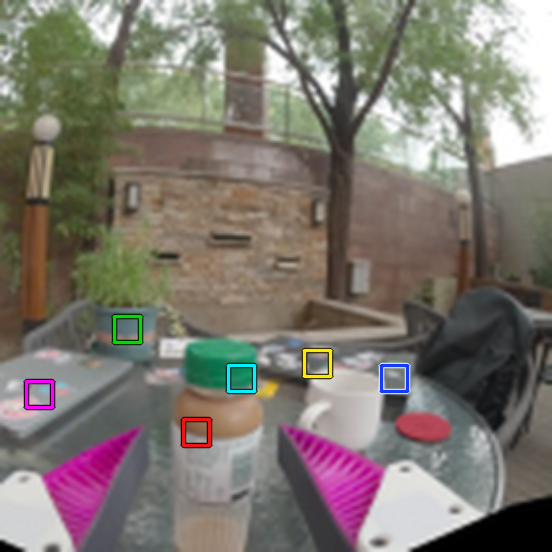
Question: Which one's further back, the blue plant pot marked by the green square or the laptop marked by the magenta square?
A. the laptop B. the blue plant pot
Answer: B

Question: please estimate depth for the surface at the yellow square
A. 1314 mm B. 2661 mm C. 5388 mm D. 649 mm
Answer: D

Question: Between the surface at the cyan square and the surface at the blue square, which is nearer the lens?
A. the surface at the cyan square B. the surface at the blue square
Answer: A

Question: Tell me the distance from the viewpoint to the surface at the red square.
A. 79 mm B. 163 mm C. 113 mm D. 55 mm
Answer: B

